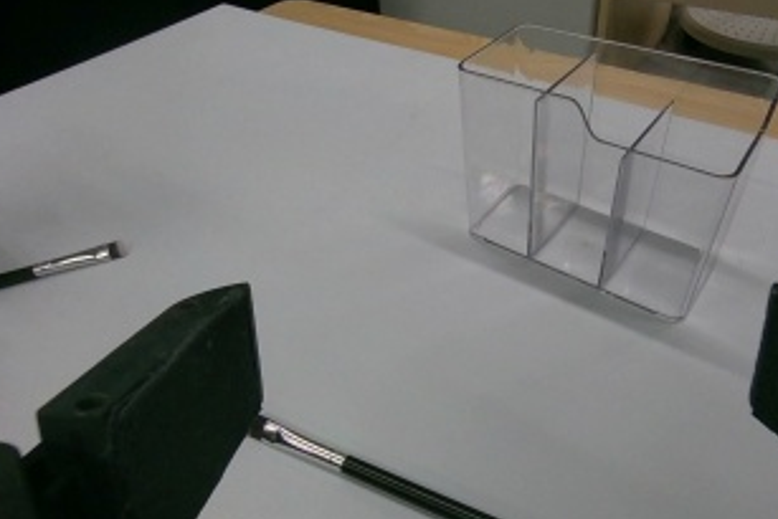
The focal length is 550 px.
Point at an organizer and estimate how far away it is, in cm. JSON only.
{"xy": [614, 127], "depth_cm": 28.2}
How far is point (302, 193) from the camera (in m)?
0.36
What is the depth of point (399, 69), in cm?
48.2
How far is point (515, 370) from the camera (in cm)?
24.9
